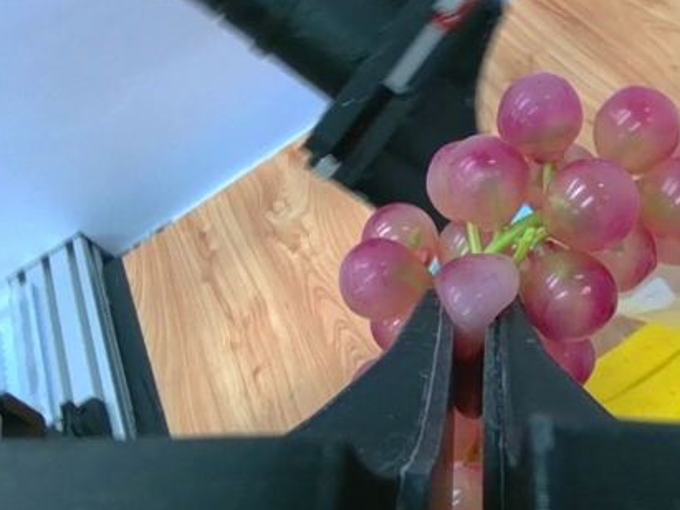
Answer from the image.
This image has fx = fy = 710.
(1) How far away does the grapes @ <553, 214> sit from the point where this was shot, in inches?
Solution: 5.3 in
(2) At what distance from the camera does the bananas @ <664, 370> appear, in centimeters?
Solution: 42.6 cm
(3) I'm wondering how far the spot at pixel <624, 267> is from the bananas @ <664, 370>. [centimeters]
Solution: 33.2 cm
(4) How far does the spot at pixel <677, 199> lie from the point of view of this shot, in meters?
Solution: 0.133 m
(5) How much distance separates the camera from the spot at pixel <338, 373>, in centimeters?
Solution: 58.3 cm
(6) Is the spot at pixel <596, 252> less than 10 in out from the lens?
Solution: Yep
